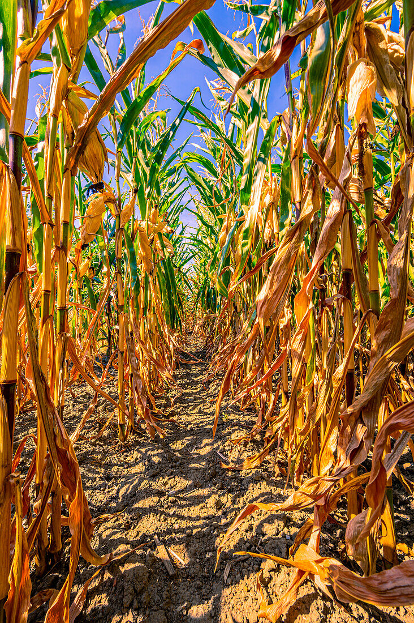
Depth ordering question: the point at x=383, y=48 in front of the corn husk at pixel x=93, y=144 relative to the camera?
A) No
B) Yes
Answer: B
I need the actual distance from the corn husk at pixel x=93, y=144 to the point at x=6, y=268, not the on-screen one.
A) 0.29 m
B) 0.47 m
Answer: B
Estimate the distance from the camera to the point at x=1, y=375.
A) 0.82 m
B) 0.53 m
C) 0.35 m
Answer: B
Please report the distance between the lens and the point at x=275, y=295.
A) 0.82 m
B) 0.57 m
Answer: B
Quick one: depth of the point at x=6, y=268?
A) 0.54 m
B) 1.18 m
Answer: A
